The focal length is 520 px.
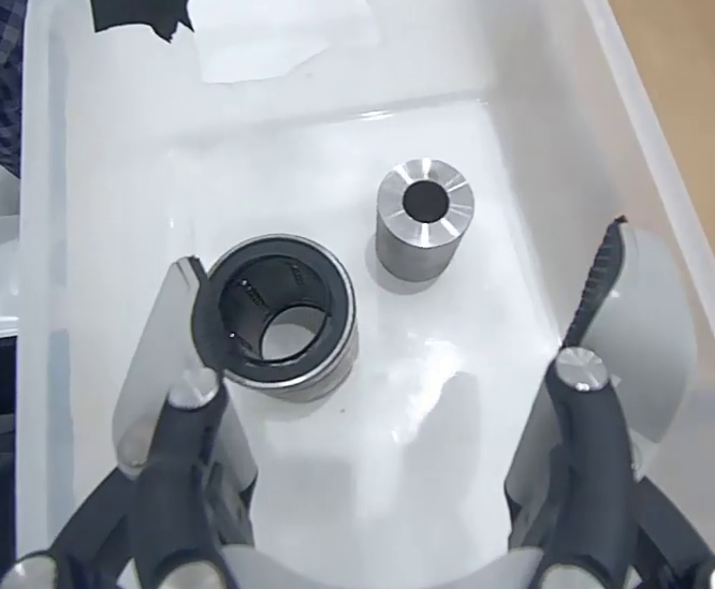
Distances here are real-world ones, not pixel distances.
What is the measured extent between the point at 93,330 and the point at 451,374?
0.462 ft

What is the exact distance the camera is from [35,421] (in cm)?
13.7

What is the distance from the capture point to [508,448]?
0.223 meters

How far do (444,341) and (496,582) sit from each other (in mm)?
174

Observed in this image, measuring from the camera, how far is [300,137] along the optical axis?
262mm

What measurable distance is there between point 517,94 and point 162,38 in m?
0.157

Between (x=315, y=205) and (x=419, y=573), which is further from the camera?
(x=315, y=205)

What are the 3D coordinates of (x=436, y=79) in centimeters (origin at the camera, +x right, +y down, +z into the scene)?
(3.7, -10.9, 24.8)

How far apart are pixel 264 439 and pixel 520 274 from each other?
0.449 feet

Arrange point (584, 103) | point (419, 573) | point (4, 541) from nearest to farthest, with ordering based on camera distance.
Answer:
point (584, 103)
point (419, 573)
point (4, 541)

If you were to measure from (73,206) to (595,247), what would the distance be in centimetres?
18.2

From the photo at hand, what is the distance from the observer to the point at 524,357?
9.12 inches

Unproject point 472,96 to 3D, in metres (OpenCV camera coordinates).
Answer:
(0.059, -0.106, 0.261)

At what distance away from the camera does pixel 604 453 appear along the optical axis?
75 millimetres

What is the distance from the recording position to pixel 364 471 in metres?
0.223

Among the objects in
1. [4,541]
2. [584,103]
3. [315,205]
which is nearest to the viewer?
[584,103]

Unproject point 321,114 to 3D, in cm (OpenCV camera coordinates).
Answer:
(-2.1, -9.3, 26.0)

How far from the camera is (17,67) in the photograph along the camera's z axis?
430mm

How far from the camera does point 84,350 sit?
16.2 centimetres

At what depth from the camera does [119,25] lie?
7.43 inches

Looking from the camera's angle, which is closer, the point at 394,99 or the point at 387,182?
the point at 387,182

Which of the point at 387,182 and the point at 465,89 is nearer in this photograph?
the point at 387,182

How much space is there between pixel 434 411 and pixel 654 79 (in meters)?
0.219
